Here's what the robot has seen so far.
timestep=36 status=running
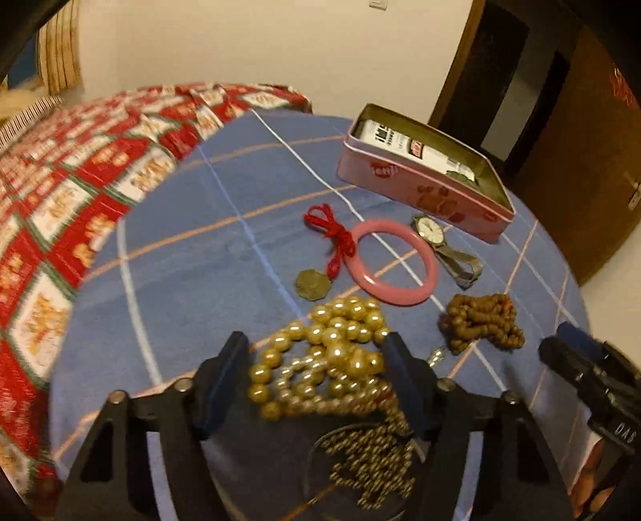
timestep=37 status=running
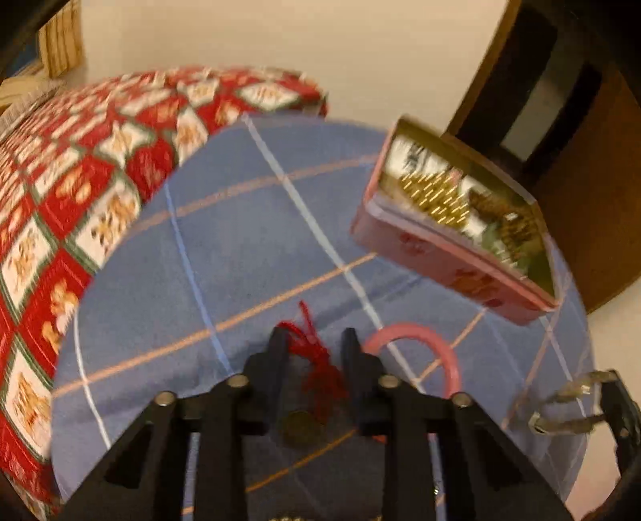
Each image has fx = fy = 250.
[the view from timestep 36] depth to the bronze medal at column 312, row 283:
15.7 cm
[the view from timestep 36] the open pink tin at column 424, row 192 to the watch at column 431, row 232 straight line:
4.4 cm
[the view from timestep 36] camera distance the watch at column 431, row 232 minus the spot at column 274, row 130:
-6.4 cm
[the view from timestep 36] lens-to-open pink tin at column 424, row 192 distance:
21.0 cm
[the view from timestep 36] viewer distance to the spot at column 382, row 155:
19.6 cm
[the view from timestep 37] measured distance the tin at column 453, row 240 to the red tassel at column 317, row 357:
10.8 cm
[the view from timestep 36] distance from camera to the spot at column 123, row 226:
14.4 cm
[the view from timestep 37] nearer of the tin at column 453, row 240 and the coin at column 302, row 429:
The coin
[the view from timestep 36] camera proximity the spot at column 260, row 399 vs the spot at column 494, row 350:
The spot at column 260, row 399
